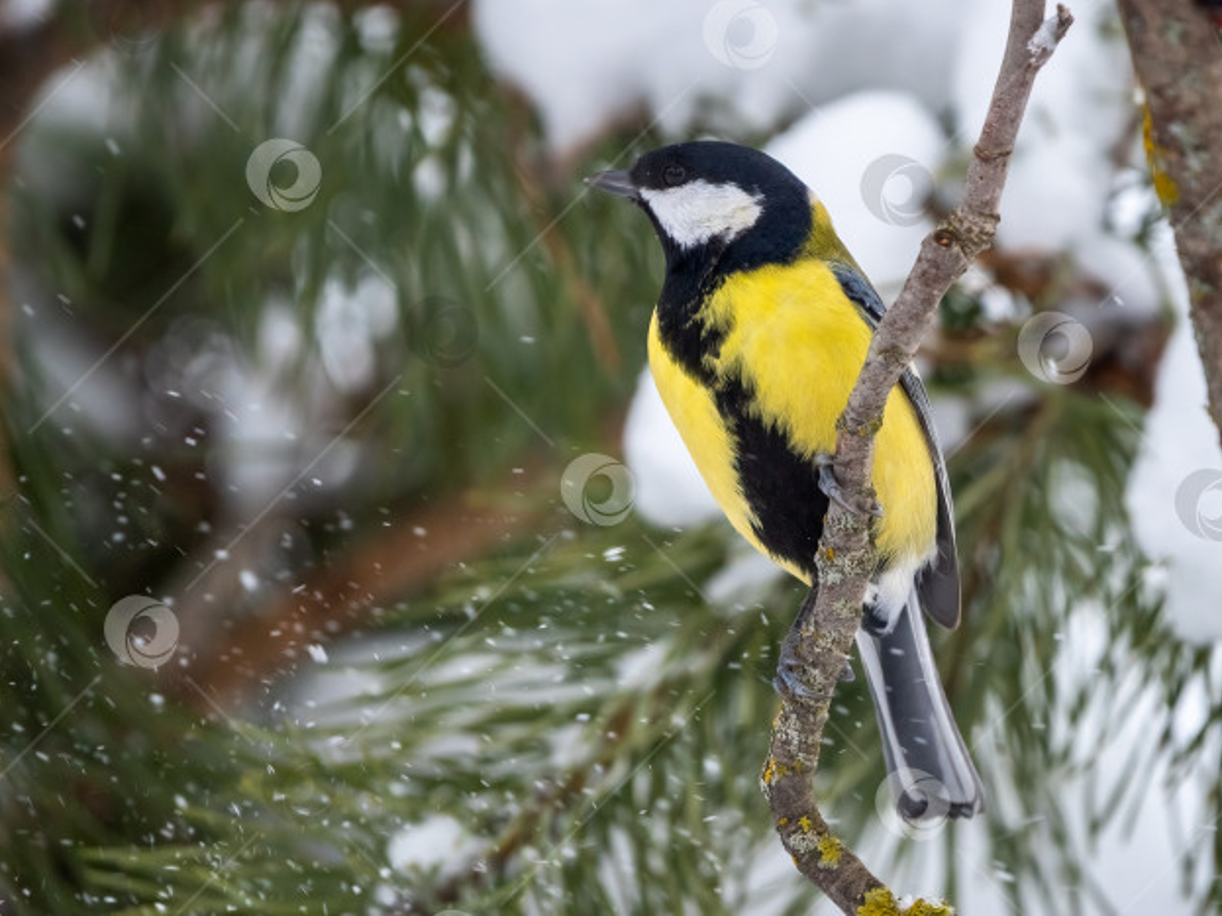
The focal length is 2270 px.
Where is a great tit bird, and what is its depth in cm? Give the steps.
Location: (783, 412)
Endpoints: (683, 148), (971, 813)
Apparent span = sqrt((971 - 683)^2 + (813 - 148)^2) = 725 px
Physical span ≈ 12.8 cm
Depth = focal length * physical span / apparent span = 2270 * 12.8 / 725 = 40.1 cm
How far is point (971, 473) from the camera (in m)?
0.47
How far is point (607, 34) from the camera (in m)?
0.48
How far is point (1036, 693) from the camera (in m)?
0.46
